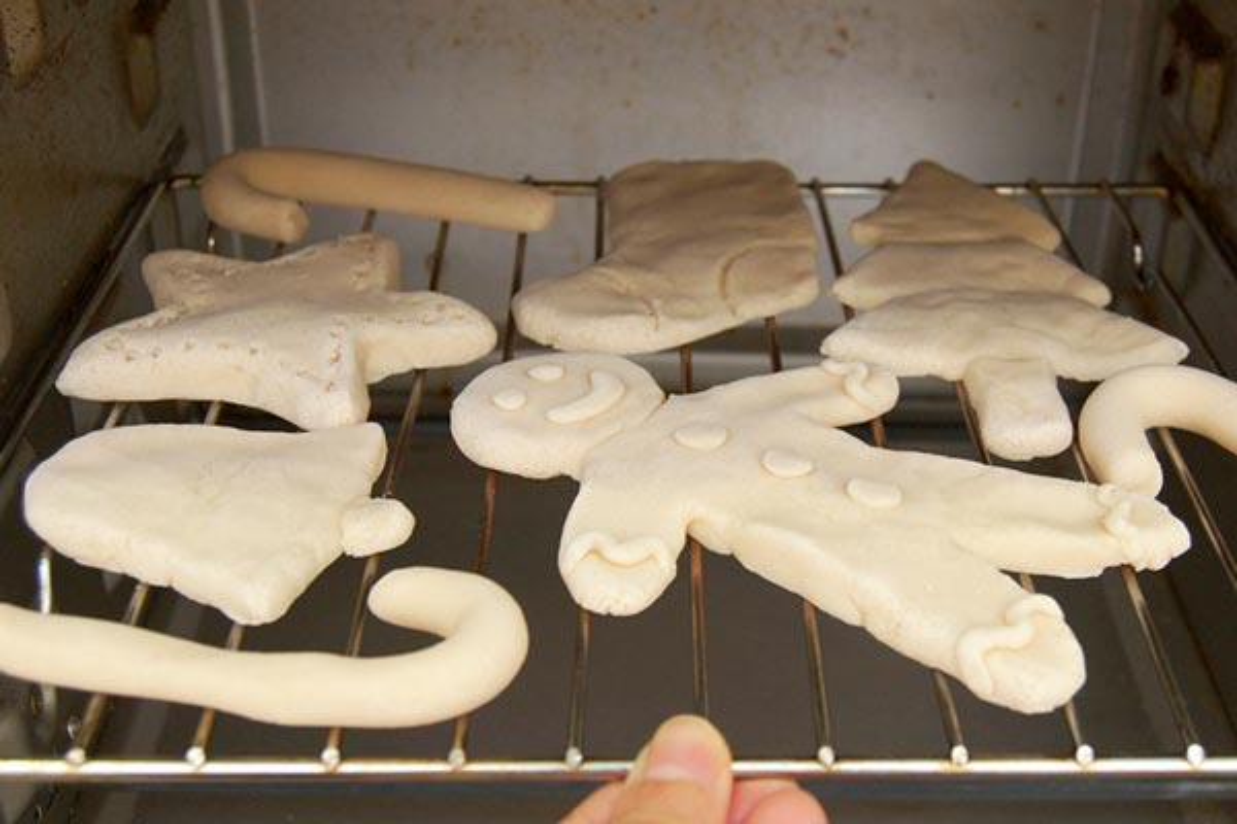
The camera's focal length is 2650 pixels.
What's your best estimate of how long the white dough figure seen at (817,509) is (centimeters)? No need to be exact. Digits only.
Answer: 16
